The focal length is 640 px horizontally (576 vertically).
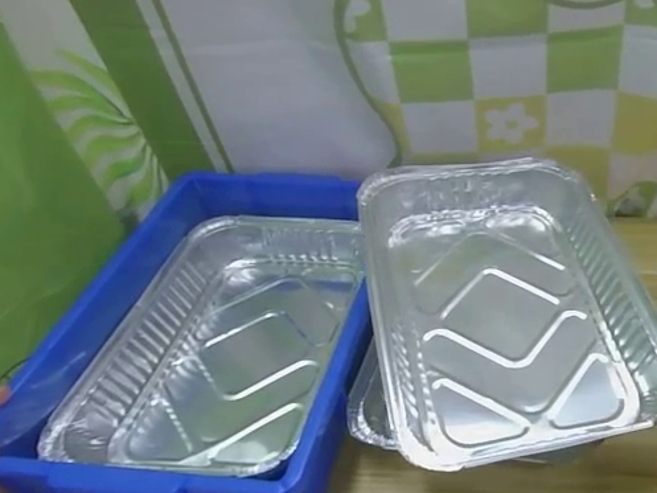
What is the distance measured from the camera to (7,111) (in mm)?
652

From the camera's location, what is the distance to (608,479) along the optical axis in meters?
0.460

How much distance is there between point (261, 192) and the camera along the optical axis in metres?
0.730

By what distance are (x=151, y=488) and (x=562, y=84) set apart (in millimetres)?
505

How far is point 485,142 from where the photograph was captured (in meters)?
0.671

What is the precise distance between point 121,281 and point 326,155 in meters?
0.250

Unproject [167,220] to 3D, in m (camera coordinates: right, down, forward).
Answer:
(-0.151, -0.027, 0.713)

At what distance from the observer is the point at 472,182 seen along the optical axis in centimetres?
60.0

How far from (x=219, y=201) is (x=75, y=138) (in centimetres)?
17.7

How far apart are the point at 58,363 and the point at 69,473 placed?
125 mm

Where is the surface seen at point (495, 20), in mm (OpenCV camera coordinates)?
(147, -225, 563)

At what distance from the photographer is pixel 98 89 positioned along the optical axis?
77.0cm

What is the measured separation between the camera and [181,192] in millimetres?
736

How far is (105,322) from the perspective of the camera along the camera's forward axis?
24.93 inches

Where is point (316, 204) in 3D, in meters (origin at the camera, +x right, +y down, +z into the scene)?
(-0.009, -0.049, 0.711)

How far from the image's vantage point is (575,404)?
44.6 cm
